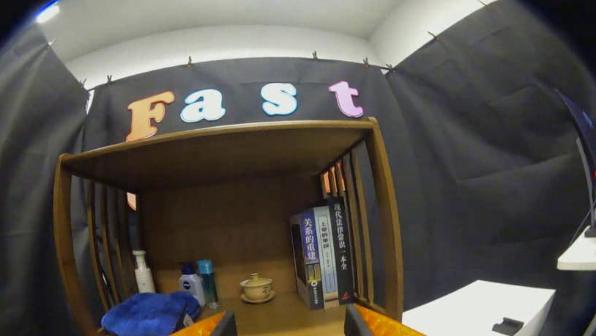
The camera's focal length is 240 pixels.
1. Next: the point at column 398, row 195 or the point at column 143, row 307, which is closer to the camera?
the point at column 143, row 307
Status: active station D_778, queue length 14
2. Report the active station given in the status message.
The active station is D_778.
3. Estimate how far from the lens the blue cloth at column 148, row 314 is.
316 mm
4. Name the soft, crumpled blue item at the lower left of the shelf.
A blue cloth or towel.
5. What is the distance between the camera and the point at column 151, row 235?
624 mm
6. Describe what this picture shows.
A wooden shelf holds a blue cloth, some bottles, a small lidded cup on a saucer and a few upright books, with dark fabric hung behind it and colorful letters spelling "Fast" above.
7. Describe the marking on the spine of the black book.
The black spine has white Chinese characters running down it.
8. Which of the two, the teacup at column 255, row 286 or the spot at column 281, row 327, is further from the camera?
the teacup
